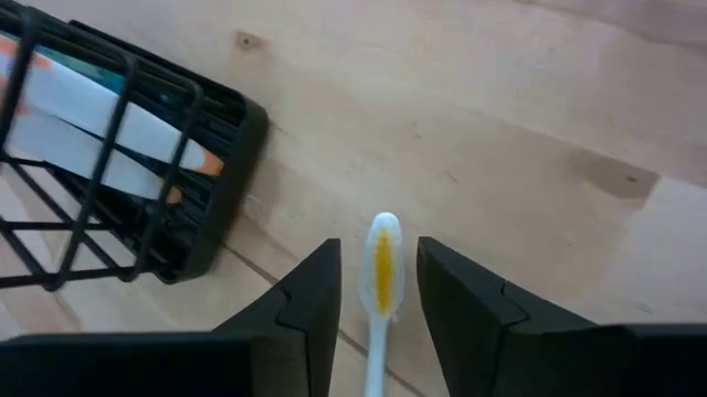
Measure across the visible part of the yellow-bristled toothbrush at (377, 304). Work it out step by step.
Physical size ≈ 1.2 cm
Edge pixels: (363, 304), (398, 306)
Size in the image = √((398 - 363)² + (306 - 304)²) = 35 px
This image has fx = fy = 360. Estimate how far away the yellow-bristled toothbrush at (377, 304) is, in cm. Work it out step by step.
Distance from the camera = focal length · physical size / size in the image = 360 · 1.2 / 35 = 12.3 cm
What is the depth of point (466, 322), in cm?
7.1
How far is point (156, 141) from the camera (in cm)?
11.6
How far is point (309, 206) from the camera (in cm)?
13.5
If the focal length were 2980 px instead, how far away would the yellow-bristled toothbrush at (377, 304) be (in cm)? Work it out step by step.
Distance from the camera = focal length · physical size / size in the image = 2980 · 1.2 / 35 = 102.2 cm
